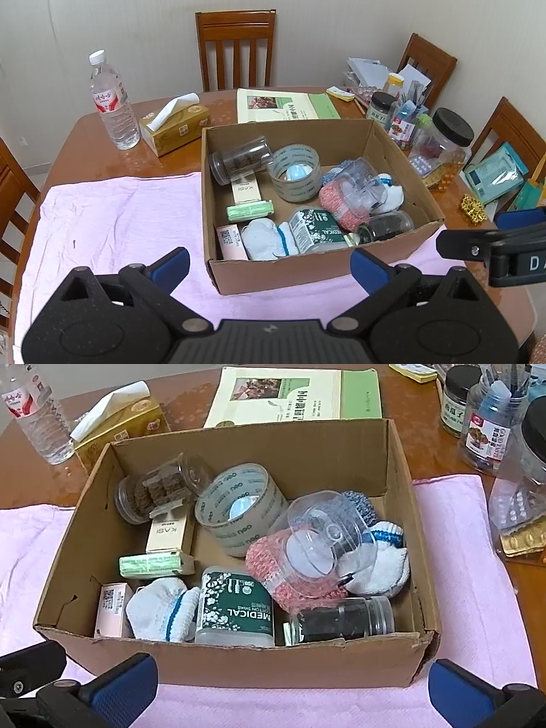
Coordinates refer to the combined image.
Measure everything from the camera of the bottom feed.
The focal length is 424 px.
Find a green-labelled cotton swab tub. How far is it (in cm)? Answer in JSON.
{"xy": [237, 610], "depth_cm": 33.2}
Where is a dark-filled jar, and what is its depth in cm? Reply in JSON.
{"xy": [346, 619], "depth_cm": 30.5}
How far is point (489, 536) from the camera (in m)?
0.41
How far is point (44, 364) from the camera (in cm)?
125.9
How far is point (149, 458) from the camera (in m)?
0.41
